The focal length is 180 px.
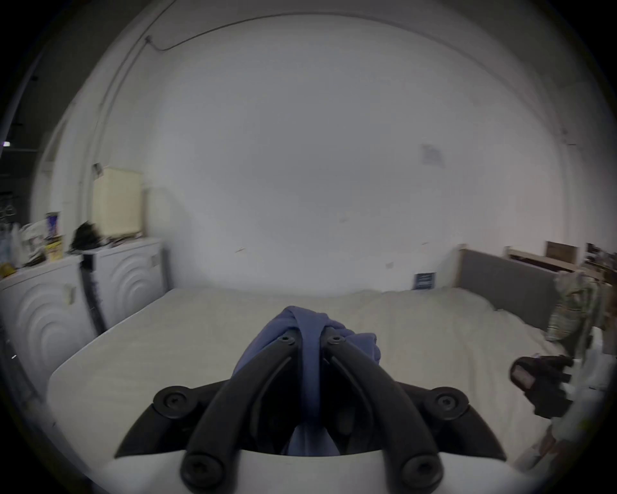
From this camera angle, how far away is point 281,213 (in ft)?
3.623

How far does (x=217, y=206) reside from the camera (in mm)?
1101

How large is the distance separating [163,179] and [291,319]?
158.3 centimetres

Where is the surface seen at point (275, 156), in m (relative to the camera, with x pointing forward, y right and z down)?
(1.056, -0.209, -0.575)

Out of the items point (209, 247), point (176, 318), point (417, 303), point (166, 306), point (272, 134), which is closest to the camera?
point (176, 318)

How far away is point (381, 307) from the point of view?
2.943ft

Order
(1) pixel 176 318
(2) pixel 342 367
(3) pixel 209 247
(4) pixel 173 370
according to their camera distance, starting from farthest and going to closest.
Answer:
(3) pixel 209 247 > (1) pixel 176 318 > (4) pixel 173 370 > (2) pixel 342 367

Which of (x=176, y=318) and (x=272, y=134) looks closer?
(x=176, y=318)

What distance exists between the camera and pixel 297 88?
3.198ft

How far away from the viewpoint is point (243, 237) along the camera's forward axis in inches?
44.30

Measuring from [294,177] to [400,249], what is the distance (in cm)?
83.2

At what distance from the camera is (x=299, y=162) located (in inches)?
41.76

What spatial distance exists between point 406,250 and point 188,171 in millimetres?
1627

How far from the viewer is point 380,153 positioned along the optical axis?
1.041 meters

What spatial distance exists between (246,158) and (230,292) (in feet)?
2.839

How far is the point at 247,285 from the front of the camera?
1161mm

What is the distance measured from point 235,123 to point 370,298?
4.772ft

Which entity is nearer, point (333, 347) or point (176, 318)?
point (333, 347)

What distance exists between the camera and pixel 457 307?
765 mm

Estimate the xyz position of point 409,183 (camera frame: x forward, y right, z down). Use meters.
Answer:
(1.064, 0.677, -0.427)

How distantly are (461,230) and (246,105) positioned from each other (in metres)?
1.840

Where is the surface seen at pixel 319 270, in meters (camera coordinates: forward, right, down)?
(1.145, 0.069, 0.143)

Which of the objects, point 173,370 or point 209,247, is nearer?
point 173,370
